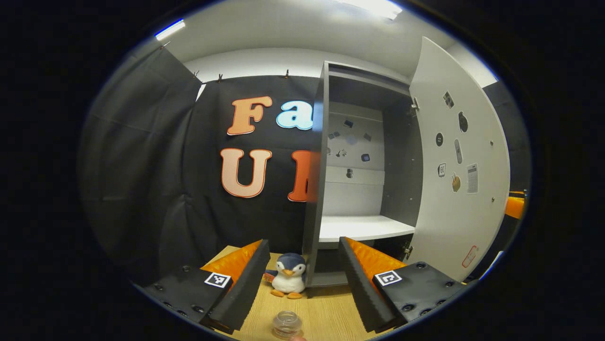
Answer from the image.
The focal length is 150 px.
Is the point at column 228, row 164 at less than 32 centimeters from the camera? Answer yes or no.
no
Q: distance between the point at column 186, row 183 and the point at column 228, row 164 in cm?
Close to 31.6 centimeters.
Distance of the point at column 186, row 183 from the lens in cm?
73.1 centimeters from the camera.
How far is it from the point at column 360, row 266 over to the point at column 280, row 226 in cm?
approx 74.5 centimeters
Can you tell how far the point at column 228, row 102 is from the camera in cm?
Roughly 83.7 centimeters from the viewpoint.
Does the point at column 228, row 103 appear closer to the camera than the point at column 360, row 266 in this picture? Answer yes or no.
no
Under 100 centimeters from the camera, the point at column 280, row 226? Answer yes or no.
yes
